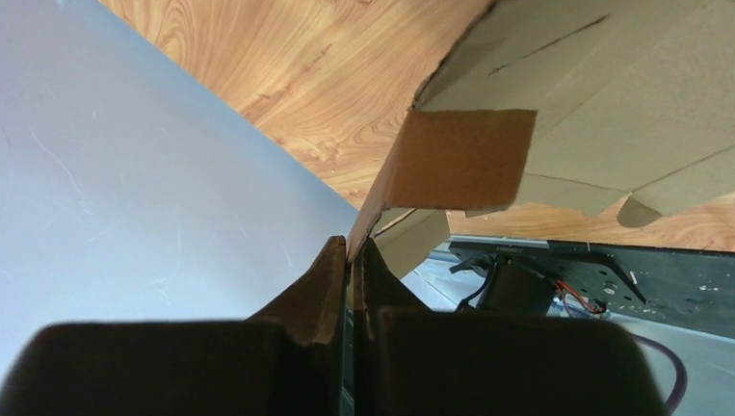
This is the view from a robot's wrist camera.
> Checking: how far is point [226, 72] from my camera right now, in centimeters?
44.2 centimeters.
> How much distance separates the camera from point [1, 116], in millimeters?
Maybe 459 millimeters.
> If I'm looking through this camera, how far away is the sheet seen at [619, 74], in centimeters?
18.8 centimeters from the camera.
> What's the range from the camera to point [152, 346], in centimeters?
Point [152, 346] sits about 3.2 centimeters away.
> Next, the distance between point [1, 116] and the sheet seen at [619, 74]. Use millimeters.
Straight line: 610 millimeters.
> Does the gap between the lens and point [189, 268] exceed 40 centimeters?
yes
